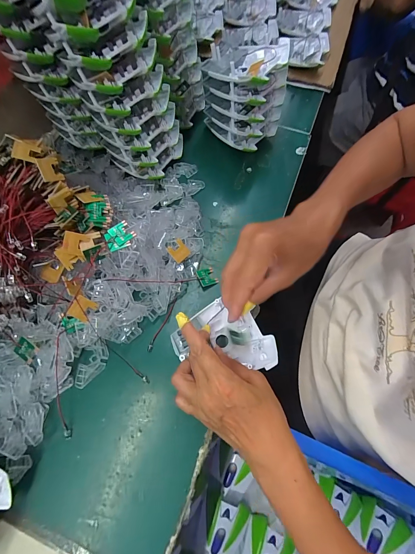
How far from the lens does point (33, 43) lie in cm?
33.1

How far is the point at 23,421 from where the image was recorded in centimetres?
28.7

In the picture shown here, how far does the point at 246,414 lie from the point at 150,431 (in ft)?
0.393

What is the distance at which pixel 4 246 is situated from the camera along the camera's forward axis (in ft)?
0.910

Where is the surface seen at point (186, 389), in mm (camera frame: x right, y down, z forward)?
(-21, 113, 274)

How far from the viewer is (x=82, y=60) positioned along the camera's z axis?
278mm

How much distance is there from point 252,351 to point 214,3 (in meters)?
0.707

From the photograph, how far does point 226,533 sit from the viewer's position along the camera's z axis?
50.5 cm

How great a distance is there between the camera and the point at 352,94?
0.703 m

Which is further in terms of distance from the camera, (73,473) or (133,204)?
(133,204)

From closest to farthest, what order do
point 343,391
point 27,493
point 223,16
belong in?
point 27,493 → point 343,391 → point 223,16

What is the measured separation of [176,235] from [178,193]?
0.080 m

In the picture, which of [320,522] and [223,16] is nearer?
[320,522]

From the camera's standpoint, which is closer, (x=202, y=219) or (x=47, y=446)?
(x=47, y=446)

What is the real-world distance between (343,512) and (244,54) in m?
0.803

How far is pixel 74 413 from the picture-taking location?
306 mm

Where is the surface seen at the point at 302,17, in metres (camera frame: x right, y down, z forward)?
(0.197, -0.538, 0.568)

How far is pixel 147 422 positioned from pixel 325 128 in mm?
771

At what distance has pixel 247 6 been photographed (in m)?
0.572

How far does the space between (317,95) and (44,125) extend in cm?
48.6

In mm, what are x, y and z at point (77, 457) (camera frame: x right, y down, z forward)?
(-138, 191, 289)

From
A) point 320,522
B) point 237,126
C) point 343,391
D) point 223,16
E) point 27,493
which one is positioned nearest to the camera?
point 320,522

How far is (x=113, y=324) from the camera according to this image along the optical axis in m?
0.320
